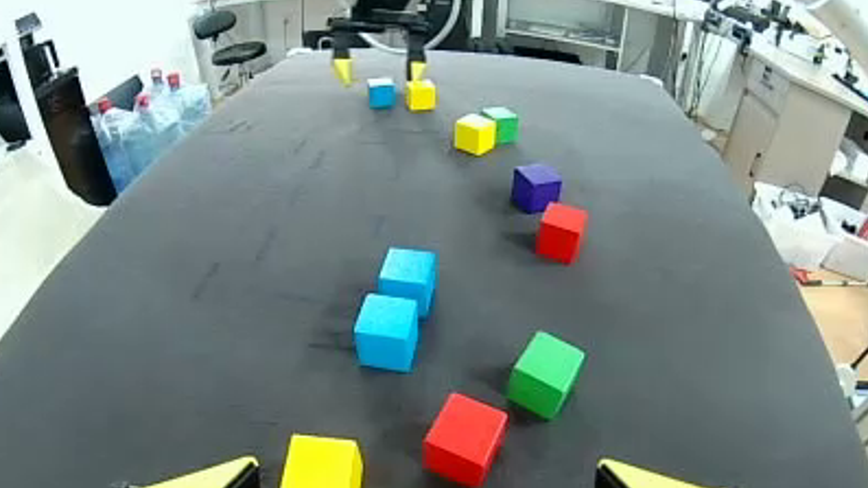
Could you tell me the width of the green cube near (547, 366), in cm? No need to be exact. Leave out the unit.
3
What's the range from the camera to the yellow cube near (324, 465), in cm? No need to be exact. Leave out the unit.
19
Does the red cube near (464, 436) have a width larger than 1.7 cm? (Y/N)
Y
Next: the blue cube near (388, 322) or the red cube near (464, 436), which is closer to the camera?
red cube
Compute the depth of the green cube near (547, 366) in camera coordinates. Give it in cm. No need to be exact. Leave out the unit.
23
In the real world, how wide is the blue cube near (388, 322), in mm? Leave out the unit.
35
